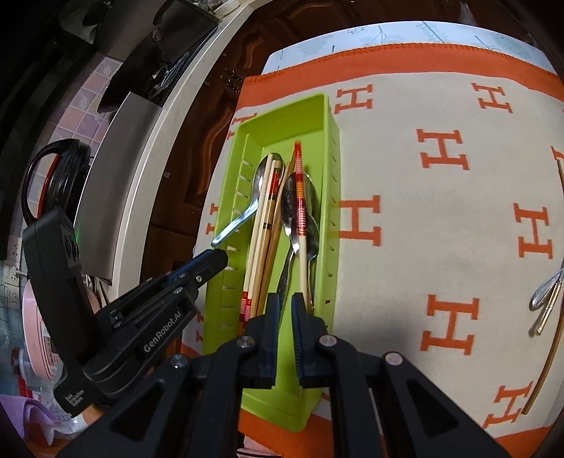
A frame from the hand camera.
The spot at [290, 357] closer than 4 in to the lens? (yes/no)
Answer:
No.
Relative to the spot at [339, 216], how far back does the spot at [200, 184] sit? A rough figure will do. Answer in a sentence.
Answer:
From the camera, the spot at [200, 184] is more distant than the spot at [339, 216] by 9 in.
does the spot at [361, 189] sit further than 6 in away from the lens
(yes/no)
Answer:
Yes.
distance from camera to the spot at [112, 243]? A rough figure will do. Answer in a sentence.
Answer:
In this image, the depth of the spot at [112, 243] is roughly 12 in.
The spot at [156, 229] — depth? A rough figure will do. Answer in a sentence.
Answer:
From the lens, the spot at [156, 229] is about 13 in away.
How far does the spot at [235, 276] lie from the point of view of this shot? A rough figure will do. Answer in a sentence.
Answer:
The distance from the camera to the spot at [235, 276] is 9 in.
